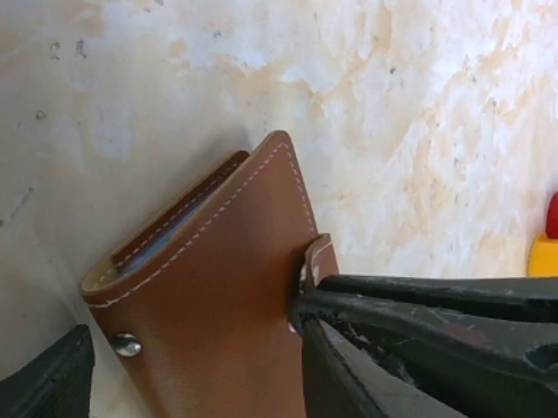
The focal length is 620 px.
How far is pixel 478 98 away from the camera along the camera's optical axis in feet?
1.063

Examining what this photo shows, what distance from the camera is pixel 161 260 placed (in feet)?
0.478

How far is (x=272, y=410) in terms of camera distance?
0.603ft

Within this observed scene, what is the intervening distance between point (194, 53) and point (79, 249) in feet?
0.208

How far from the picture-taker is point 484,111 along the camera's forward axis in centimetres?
33.0

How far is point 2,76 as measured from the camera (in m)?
0.127

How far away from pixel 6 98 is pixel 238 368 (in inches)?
3.68

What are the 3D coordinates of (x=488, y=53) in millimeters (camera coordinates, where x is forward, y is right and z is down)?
(328, 102, -77)

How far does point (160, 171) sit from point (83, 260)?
3.3 cm

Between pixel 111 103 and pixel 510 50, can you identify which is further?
pixel 510 50

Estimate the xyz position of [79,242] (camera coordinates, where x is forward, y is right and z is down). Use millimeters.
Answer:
(144, -49, 8)

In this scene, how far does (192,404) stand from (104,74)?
0.087 metres

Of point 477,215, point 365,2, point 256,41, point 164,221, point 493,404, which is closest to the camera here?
point 493,404

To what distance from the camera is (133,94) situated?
0.155 m

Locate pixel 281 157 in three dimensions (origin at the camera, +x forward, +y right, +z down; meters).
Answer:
(0.177, 0.000, -0.014)

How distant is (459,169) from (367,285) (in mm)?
158

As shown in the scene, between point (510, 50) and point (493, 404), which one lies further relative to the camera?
point (510, 50)

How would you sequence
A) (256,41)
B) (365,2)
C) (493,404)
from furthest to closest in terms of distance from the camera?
1. (365,2)
2. (256,41)
3. (493,404)

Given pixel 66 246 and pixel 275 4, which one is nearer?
pixel 66 246

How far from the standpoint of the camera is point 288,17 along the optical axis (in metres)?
0.202

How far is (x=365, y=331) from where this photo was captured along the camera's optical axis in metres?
0.158

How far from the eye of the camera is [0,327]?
0.129m

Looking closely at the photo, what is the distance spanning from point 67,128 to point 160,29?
3.9 cm
